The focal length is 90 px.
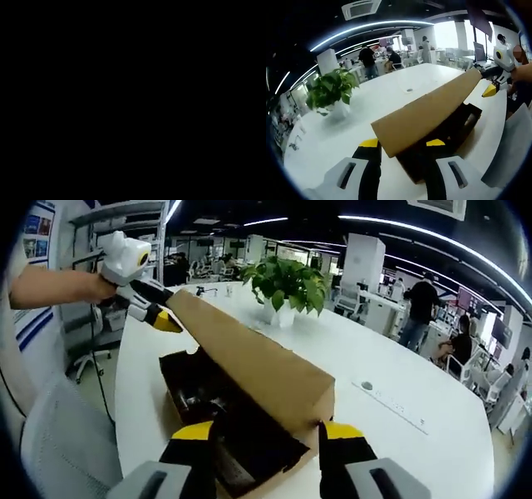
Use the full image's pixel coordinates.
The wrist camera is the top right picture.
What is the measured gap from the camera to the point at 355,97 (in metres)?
0.668

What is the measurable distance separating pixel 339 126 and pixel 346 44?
632.0cm

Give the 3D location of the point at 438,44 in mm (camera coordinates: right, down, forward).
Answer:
(2224, -3365, 4261)

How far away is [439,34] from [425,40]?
2361mm

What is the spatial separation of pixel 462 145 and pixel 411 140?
0.849ft

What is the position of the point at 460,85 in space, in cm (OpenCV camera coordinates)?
(11.1, -2.6, 13.8)

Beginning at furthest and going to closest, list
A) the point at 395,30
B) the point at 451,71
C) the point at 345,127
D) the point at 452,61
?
1. the point at 395,30
2. the point at 452,61
3. the point at 451,71
4. the point at 345,127

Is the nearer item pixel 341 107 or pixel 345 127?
pixel 345 127

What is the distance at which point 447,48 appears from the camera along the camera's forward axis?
12.005ft

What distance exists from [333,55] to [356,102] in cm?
543.2

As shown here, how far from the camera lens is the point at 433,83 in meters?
0.622

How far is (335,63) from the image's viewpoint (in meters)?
3.716

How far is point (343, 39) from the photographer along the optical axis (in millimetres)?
3211

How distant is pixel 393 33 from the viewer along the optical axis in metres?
5.278

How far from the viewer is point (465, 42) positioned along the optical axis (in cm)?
298.0

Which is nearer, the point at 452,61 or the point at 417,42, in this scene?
the point at 452,61

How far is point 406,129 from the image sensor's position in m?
0.087
